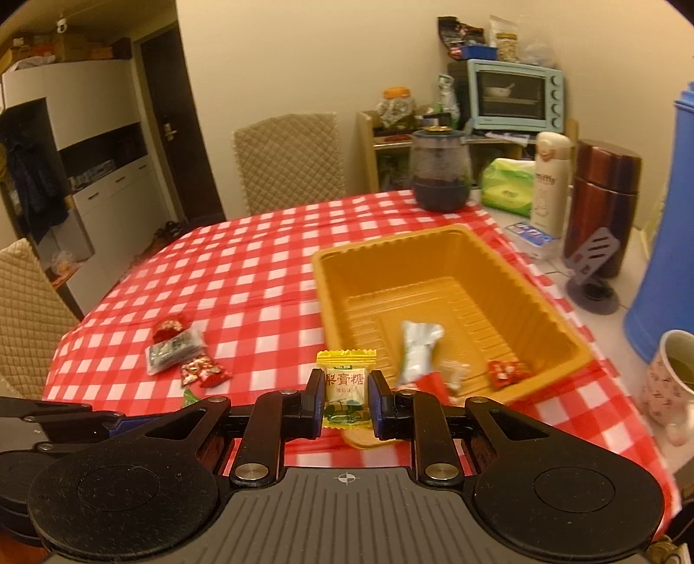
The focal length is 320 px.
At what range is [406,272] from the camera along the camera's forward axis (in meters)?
0.423

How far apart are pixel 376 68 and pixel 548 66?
766 mm

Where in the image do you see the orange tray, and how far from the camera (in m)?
(560, 321), 0.248 m

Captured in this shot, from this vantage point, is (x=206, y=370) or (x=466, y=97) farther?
(x=466, y=97)

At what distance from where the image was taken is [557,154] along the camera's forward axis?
0.398 metres

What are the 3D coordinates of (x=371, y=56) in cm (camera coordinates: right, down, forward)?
(11.2, -106.1, 112.0)

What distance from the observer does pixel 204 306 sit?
1.510 ft

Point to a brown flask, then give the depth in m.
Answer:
(603, 204), 0.332 m

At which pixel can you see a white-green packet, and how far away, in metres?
(419, 352), 0.304 metres

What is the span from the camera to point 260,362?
355 mm

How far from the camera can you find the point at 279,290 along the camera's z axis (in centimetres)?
46.4

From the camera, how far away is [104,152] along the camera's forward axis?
1986 millimetres

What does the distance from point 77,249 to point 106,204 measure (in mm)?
441

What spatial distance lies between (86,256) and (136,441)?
2520 millimetres

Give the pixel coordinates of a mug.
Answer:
(675, 382)

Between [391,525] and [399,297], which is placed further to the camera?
[399,297]

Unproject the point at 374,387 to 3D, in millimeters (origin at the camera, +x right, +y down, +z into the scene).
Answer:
(10, 33, 118)

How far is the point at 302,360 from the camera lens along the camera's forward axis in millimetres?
350

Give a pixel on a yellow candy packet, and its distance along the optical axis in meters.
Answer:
[346,393], 0.134 meters

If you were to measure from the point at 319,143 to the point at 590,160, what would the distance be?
1.040 metres

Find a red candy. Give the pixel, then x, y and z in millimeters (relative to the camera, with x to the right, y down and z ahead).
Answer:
[505, 372], at (150, 68, 273)

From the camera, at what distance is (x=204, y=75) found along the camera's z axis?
1117 millimetres

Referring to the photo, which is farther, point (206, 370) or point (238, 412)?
point (206, 370)
